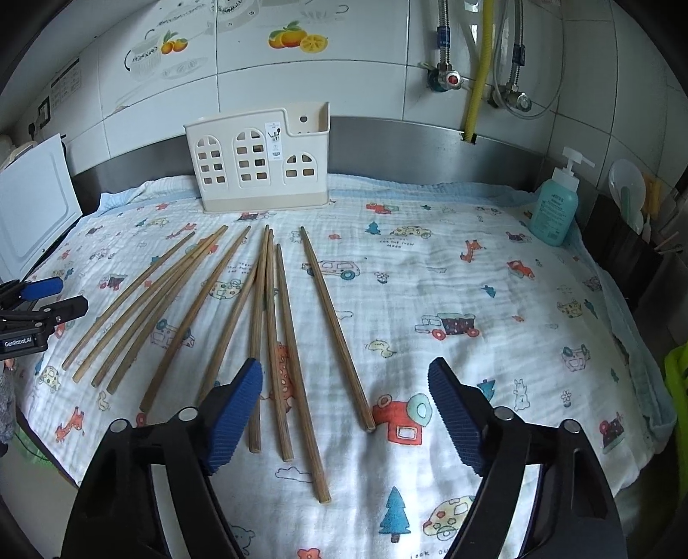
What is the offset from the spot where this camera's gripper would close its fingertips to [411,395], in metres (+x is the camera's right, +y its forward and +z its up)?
(0.041, 0.023, -0.028)

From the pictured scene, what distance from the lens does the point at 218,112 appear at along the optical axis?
1.192 feet

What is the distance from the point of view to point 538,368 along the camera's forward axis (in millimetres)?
168

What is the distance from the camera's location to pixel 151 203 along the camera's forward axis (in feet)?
1.286

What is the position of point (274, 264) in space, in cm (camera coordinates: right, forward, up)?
(-6.6, 25.1, 2.8)

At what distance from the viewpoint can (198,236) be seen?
300mm

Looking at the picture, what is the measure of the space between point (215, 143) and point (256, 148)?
59 mm

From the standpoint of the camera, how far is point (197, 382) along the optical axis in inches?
6.29

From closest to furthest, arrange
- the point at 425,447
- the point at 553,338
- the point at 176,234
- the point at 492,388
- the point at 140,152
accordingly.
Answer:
1. the point at 425,447
2. the point at 492,388
3. the point at 553,338
4. the point at 176,234
5. the point at 140,152

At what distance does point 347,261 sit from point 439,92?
35.7 centimetres

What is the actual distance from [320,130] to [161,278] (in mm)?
274

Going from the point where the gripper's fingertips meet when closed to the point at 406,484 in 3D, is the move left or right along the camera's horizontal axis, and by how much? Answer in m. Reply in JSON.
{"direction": "right", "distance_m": 0.034}

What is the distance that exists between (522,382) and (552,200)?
29.8cm

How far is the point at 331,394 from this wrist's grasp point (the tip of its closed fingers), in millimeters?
45

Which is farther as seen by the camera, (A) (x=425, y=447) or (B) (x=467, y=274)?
(B) (x=467, y=274)

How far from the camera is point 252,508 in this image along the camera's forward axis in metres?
0.104

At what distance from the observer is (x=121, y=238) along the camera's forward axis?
304 mm

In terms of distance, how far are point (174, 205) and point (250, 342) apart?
0.349 metres

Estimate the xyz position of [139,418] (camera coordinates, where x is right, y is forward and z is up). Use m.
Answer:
(-0.147, 0.132, -0.090)

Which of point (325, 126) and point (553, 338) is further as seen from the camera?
point (325, 126)

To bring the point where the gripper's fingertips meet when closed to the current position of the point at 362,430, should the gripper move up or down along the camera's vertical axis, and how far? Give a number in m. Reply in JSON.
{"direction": "down", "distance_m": 0.046}

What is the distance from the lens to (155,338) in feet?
0.604

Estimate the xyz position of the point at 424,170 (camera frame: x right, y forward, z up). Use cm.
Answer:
(14.4, 42.1, 21.8)

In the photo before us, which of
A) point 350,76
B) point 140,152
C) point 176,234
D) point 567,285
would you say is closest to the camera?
point 567,285

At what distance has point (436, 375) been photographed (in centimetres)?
10.2

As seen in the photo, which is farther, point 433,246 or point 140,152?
point 140,152

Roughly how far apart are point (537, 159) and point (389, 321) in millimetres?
489
